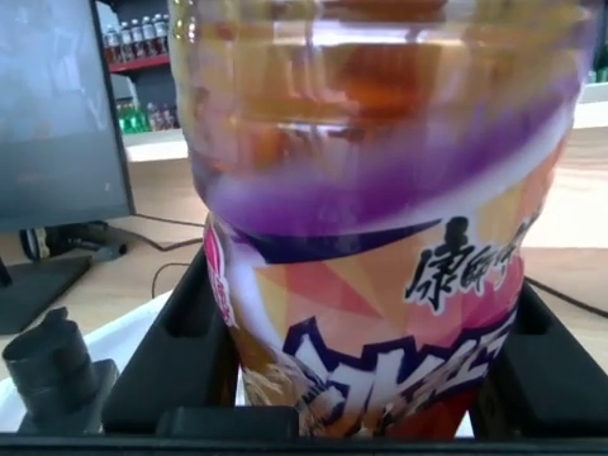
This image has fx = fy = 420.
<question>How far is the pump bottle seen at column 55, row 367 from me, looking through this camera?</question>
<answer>about 7.5 in</answer>
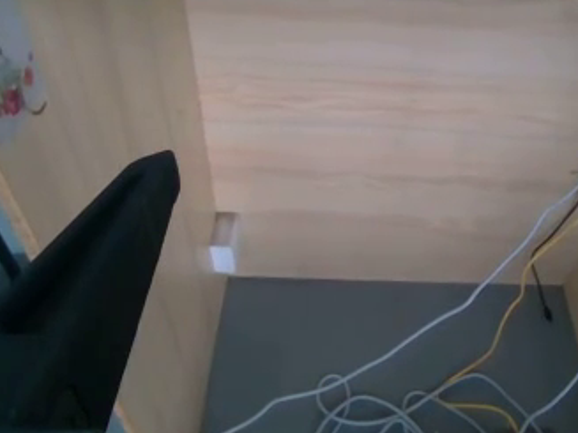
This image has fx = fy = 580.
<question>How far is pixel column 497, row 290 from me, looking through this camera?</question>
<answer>about 49.3 in</answer>
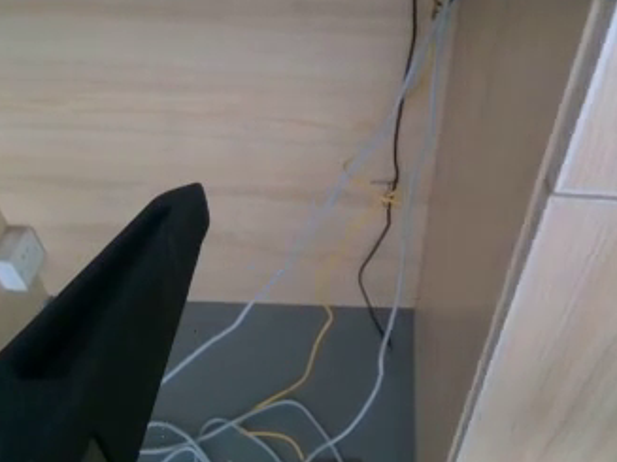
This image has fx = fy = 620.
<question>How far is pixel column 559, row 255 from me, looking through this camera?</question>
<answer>about 16.0 in</answer>
